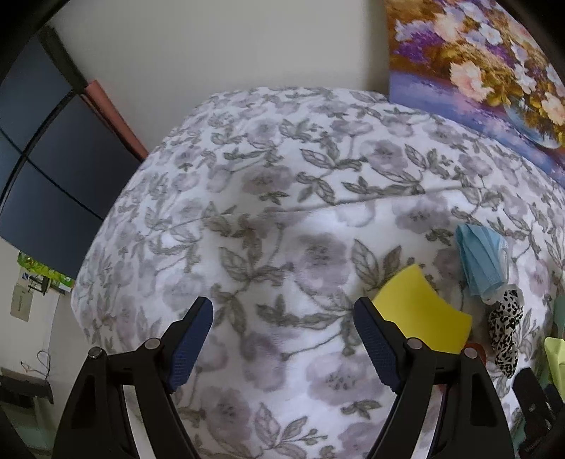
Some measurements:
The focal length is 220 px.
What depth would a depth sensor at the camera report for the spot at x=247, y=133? Roughly 35.9 cm.
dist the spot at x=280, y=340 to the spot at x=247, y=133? Roughly 34.3 cm.
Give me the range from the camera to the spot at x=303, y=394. Roughly 16.9 cm.
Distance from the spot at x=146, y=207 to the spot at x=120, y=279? Roughly 14.3 cm.
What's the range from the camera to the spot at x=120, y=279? Roughly 29.4 cm.
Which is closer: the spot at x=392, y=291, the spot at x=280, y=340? The spot at x=392, y=291.
